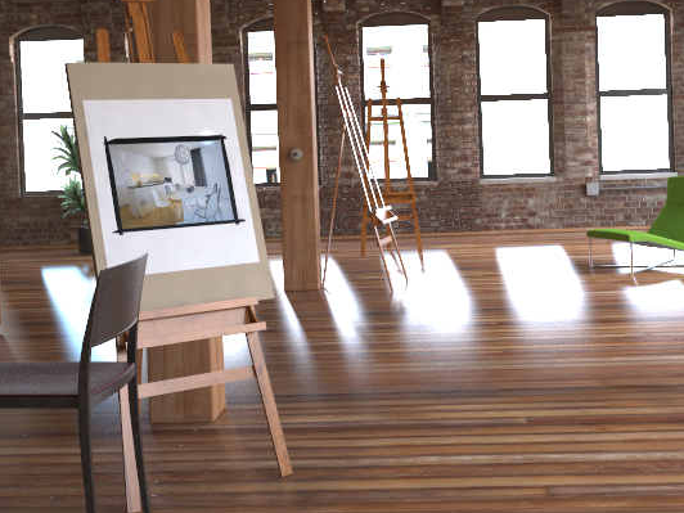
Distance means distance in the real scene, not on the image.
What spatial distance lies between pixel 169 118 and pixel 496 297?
15.8 feet

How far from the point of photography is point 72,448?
4.88 metres

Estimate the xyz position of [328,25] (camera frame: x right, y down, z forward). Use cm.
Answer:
(-17, -288, 1403)

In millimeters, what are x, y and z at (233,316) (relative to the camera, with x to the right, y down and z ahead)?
(-406, 223, 4327)

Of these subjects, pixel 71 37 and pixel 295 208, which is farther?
pixel 71 37

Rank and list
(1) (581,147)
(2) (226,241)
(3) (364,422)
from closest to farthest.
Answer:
(2) (226,241)
(3) (364,422)
(1) (581,147)

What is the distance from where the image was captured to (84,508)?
4.07m

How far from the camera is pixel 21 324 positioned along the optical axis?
838 cm

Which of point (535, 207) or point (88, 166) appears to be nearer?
point (88, 166)

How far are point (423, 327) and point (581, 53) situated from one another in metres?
7.45

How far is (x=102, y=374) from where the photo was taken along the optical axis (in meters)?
2.74

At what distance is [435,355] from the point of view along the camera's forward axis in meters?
6.53

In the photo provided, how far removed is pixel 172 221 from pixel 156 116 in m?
0.41

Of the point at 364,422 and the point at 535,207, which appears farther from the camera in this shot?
the point at 535,207

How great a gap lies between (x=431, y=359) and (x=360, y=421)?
54.7 inches

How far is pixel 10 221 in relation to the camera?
48.3ft

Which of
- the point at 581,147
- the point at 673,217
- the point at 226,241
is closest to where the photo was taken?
the point at 226,241

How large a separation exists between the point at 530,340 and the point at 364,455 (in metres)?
2.56

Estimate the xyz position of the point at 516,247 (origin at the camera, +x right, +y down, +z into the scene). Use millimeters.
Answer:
(1904, -100, 12425)

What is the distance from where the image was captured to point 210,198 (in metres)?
4.36

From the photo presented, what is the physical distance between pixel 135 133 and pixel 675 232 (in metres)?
6.98

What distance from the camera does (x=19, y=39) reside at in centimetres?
1461

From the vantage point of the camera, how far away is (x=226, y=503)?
13.3 feet
